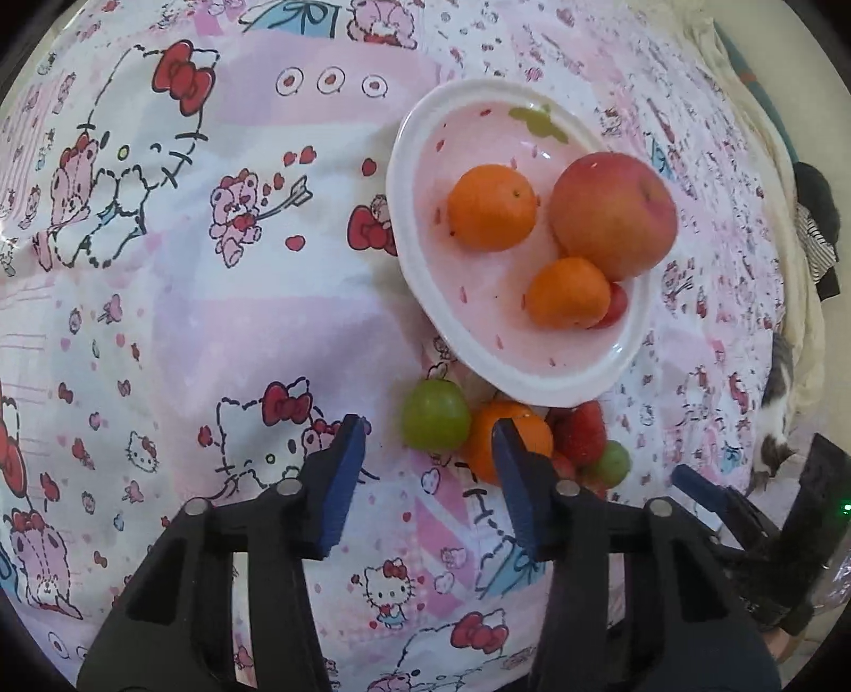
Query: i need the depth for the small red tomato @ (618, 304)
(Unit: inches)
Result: 7 in
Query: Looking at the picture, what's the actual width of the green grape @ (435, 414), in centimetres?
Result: 3 cm
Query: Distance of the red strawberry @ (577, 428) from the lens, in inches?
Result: 6 in
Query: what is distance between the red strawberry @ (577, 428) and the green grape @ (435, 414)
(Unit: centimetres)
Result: 8 cm
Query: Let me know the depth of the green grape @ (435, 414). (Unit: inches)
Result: 5 in
